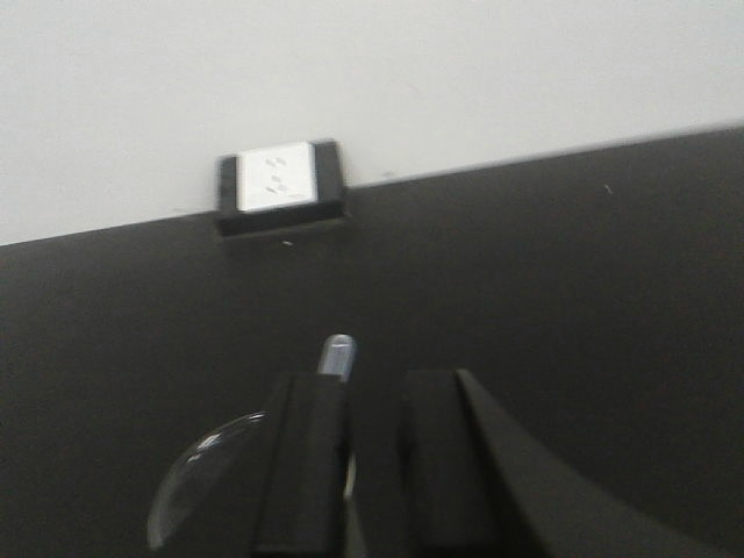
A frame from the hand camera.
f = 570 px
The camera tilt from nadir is 59 degrees.
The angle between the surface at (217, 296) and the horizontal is 0 degrees.
